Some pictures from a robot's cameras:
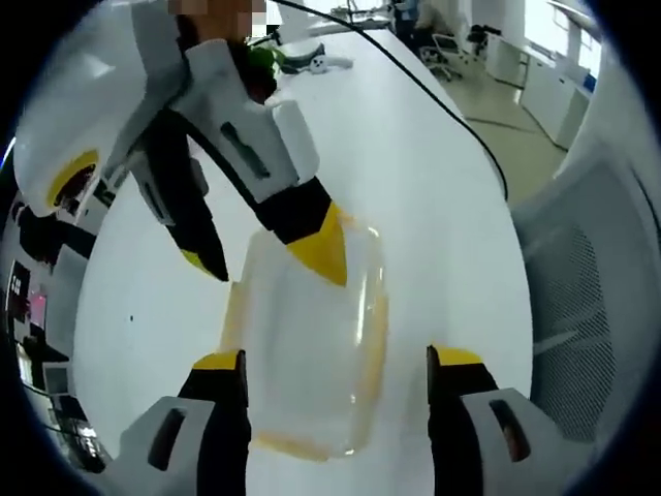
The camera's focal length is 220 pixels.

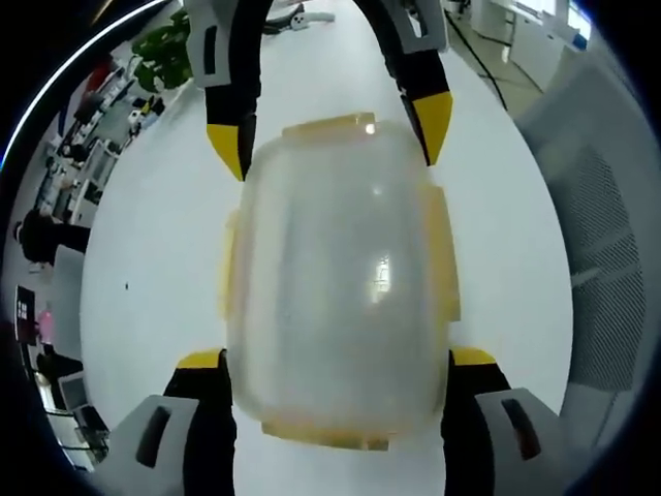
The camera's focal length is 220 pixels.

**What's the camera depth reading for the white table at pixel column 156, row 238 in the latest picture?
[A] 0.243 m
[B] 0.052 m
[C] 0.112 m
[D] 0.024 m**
A

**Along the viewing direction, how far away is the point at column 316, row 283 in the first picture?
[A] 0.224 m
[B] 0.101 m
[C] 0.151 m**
A

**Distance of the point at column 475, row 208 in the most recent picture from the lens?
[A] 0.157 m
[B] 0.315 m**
A

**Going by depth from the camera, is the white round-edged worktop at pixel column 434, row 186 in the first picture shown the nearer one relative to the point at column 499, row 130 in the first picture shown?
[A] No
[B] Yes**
B

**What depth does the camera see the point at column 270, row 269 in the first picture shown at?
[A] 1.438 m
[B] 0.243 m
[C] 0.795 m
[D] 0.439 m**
B

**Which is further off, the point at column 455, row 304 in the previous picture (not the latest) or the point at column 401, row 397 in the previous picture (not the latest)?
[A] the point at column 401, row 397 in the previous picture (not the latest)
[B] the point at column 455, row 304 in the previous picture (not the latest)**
B

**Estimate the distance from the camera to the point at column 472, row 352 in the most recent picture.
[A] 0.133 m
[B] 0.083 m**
B

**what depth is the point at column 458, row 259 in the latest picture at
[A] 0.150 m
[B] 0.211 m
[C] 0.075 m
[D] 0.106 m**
A

